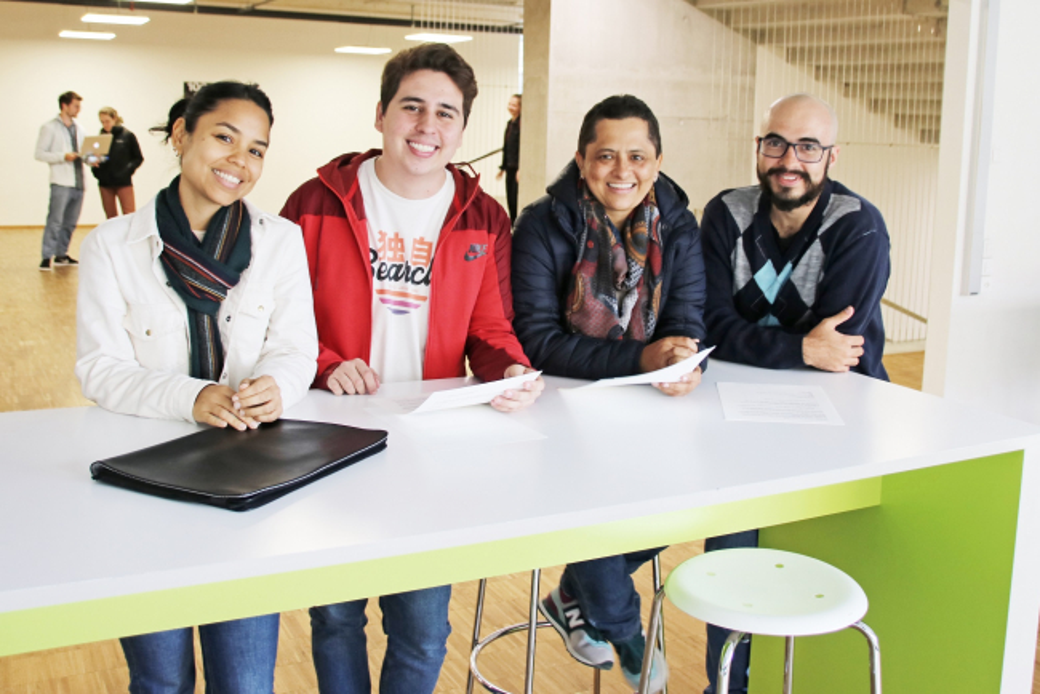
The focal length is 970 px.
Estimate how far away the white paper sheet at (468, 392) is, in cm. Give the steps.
Edges: (377, 408), (539, 376)
Physical size ≈ 29.6 cm
Size in the image = √((539 − 377)² + (408 − 376)²) = 165 px
Distance = focal length × physical size / size in the image = 970 × 29.6 / 165 = 174.0 cm
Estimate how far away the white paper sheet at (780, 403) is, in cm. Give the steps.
Edges: (720, 402), (834, 406)
Physical size ≈ 22.9 cm
Size in the image = √((834 − 720)² + (406 − 402)²) = 114 px
Distance = focal length × physical size / size in the image = 970 × 22.9 / 114 = 194.9 cm
